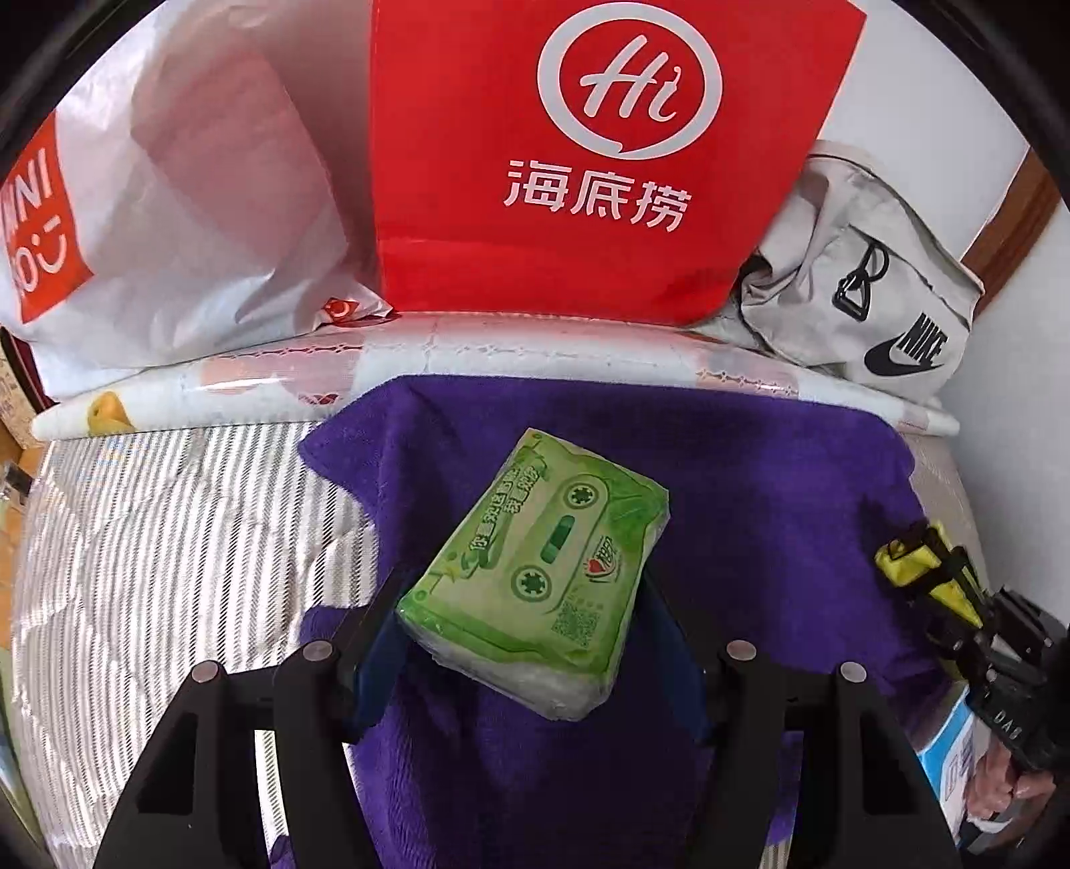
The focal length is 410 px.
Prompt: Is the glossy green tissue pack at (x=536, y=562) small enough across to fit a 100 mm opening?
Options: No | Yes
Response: Yes

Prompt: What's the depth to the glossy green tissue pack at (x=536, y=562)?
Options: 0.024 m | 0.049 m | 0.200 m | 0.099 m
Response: 0.099 m

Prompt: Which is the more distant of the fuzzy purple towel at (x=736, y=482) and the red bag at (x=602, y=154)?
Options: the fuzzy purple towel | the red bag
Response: the fuzzy purple towel

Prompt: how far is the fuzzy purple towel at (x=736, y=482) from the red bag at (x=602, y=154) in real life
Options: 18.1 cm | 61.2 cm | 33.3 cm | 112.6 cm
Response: 18.1 cm

